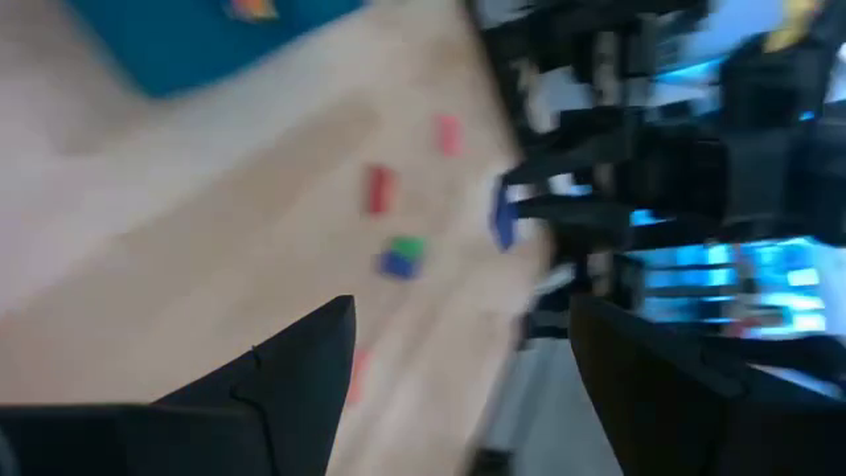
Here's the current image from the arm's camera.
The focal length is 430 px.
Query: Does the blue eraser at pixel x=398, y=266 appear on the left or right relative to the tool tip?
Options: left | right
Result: left
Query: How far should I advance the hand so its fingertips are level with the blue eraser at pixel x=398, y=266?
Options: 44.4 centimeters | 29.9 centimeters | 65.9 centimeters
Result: 29.9 centimeters
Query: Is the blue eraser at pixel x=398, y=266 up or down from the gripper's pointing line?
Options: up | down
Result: down
